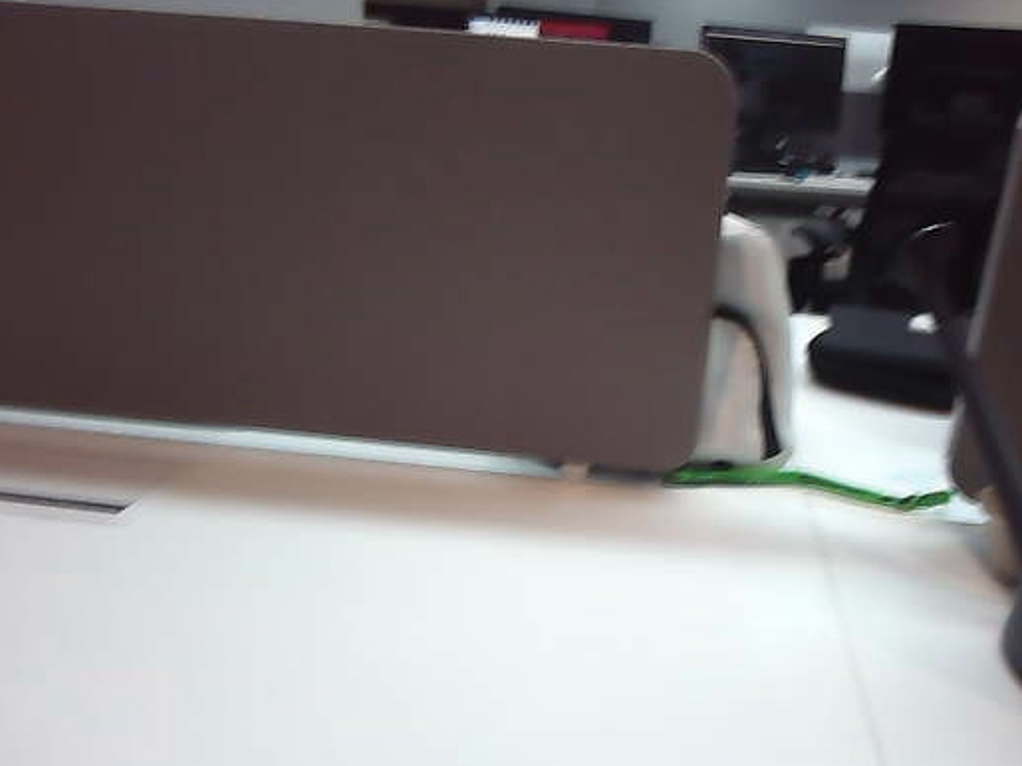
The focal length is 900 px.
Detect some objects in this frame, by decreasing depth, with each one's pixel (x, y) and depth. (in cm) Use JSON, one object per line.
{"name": "black computer monitor", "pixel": [788, 86], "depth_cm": 386.4}
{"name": "green cable", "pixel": [683, 477], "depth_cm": 78.4}

